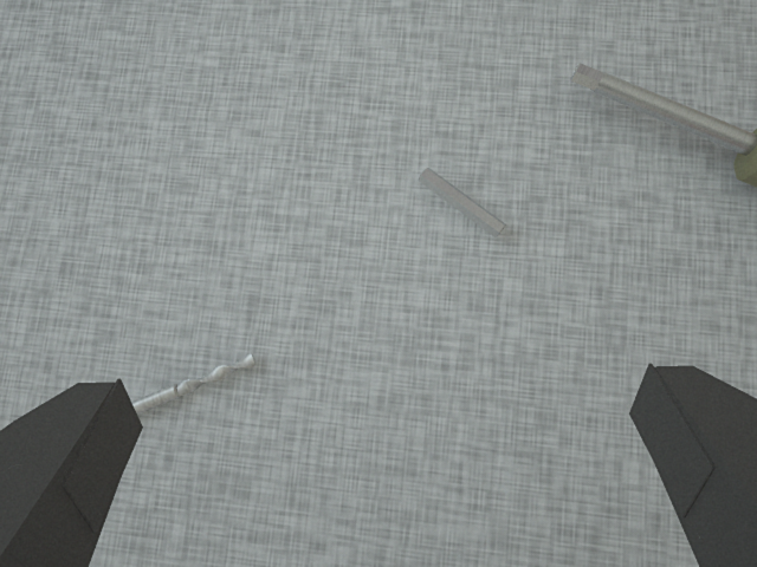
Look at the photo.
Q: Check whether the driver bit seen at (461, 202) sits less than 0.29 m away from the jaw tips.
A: Yep.
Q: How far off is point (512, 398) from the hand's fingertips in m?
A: About 0.112 m.
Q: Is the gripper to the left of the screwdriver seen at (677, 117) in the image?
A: Yep.
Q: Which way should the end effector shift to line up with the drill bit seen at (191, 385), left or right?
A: Left.
